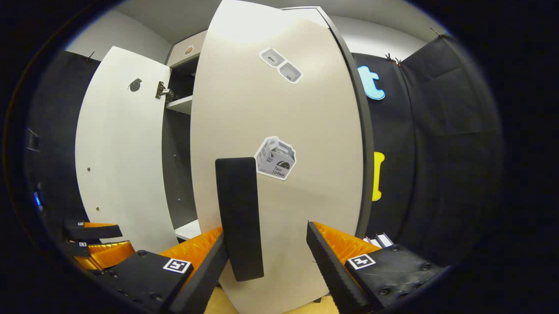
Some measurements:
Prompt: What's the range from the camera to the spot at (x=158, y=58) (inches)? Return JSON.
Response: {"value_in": 12.1}

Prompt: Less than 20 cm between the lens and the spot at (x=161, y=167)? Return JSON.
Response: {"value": false}

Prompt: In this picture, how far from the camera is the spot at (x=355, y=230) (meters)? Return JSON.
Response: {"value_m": 0.246}

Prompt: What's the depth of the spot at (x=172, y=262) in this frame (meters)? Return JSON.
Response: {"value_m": 0.059}

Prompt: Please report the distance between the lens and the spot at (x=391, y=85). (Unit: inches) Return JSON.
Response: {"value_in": 30.7}

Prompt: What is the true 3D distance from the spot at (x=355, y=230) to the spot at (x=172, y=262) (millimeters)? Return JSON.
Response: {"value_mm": 290}

